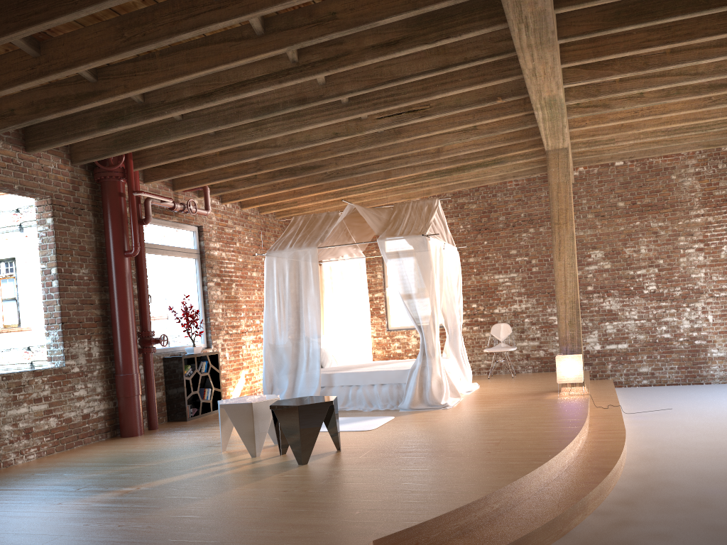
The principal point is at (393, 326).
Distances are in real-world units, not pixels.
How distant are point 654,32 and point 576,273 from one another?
3045 millimetres

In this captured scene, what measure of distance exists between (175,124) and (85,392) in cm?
306

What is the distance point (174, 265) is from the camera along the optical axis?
28.4ft

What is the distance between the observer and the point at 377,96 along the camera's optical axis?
6.44 m

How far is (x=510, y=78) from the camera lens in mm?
6047

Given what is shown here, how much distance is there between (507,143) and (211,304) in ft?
15.8

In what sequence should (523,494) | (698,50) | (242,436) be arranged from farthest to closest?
(698,50), (242,436), (523,494)

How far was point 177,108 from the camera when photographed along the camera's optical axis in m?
5.79

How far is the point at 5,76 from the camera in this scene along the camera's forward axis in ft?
16.0

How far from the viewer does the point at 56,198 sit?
667 cm

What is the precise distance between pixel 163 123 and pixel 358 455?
13.3 ft

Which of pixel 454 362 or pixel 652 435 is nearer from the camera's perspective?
pixel 652 435

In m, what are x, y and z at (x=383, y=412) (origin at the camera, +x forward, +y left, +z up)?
(7.56, 0.14, -1.04)

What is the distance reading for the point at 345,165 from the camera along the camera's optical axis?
8441 millimetres

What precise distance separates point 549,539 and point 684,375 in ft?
23.9

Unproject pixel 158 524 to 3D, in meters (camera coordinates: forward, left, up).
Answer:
(3.79, 1.42, -1.20)

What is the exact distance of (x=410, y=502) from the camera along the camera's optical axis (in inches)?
152

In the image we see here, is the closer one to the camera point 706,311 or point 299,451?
point 299,451

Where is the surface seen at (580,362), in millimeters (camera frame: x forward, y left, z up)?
(7632, -2265, -434)

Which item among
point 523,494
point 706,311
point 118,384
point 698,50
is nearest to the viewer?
point 523,494

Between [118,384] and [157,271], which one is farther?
[157,271]

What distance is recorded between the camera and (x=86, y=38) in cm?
465

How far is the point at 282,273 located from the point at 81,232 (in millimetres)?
2376
